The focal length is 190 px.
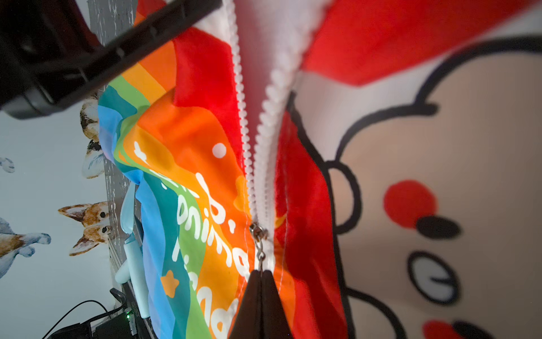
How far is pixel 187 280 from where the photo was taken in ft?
0.560

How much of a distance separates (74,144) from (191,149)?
2.040 ft

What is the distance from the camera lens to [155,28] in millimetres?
74

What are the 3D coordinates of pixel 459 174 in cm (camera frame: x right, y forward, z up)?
(5.2, 5.0, -0.1)

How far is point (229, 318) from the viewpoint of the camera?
13.0 centimetres

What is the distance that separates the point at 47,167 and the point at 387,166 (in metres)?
0.741

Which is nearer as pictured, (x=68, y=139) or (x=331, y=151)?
(x=331, y=151)

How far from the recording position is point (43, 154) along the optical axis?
483 millimetres

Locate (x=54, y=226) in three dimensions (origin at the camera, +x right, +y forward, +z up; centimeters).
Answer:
(-57.3, 51.7, -13.9)

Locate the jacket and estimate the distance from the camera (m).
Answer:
(205,176), 0.119 m

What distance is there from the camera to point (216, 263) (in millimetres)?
142

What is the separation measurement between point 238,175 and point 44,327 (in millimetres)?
823

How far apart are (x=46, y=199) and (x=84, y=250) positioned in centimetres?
17.1

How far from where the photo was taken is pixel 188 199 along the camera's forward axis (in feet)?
0.533

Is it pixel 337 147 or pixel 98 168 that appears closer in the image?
pixel 337 147

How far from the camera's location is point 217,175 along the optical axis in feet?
0.375

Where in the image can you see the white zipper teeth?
[238,88]

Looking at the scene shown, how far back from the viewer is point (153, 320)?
0.231 metres
